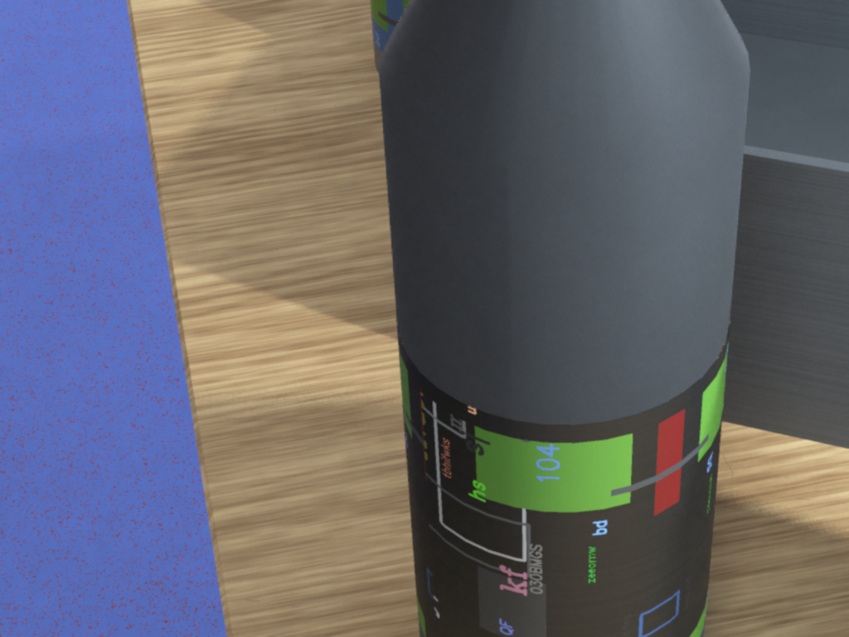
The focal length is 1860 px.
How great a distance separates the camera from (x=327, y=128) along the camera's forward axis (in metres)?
0.833

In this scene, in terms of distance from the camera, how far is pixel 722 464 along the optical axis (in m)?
0.663

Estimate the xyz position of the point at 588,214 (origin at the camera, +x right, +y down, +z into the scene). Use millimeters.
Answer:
(37, -23, 417)

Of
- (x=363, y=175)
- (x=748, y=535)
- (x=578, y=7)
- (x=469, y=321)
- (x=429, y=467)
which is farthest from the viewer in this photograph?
(x=363, y=175)

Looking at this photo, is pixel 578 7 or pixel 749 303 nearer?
pixel 578 7

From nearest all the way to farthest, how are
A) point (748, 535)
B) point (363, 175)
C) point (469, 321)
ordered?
point (469, 321) → point (748, 535) → point (363, 175)

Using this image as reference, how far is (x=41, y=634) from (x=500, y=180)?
124.1 centimetres

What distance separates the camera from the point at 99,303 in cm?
189.9

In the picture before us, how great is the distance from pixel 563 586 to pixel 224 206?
13.39 inches

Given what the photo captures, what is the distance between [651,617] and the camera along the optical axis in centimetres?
51.7

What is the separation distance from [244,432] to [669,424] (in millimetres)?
252

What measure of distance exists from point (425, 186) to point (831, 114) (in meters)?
0.431

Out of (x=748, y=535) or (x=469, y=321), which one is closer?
(x=469, y=321)

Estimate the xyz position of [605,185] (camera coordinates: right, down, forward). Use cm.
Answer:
(4.0, -3.0, 41.2)

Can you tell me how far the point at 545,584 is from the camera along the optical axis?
0.499 metres

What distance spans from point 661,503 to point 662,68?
130 millimetres

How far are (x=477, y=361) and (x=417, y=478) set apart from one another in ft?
0.219

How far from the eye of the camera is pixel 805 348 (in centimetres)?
64.4

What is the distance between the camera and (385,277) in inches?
29.58

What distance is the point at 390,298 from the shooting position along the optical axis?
2.432 ft

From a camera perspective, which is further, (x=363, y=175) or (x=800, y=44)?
(x=800, y=44)

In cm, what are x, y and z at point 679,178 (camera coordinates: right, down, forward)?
(5.8, -3.2, 42.0)

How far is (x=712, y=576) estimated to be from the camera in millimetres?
624
